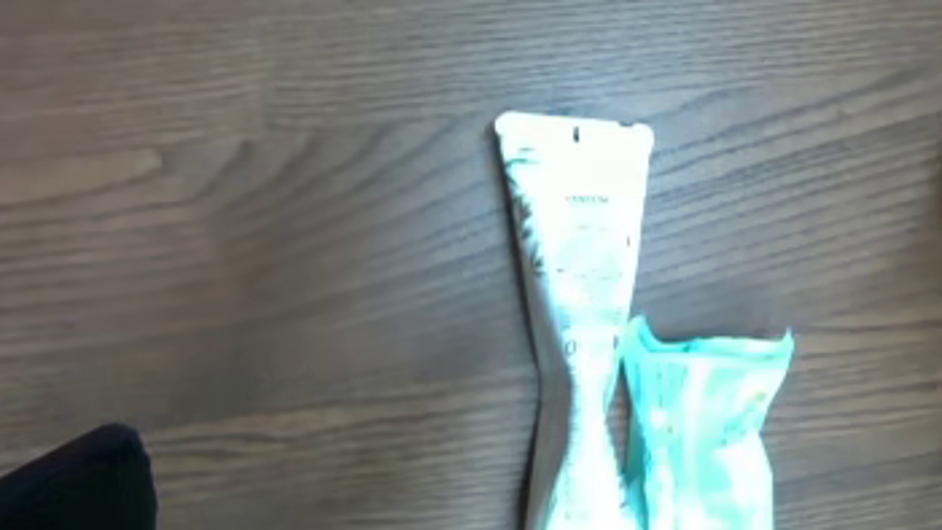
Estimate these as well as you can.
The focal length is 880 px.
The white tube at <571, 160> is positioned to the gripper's left.
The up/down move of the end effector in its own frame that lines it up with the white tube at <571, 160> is 3.8 inches down.
